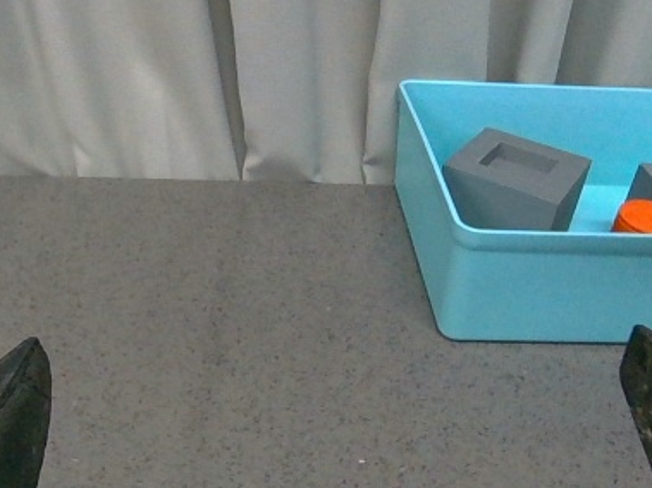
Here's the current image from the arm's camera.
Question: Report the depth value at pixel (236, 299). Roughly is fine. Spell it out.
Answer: Fifty-two centimetres.

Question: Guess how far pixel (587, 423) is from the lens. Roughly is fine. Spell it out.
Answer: Forty-five centimetres.

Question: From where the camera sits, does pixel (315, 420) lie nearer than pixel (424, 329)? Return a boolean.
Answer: True

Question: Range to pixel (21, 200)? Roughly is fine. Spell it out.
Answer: Sixty-one centimetres.

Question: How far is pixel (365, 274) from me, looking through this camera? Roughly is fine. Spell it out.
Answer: Fifty-six centimetres.

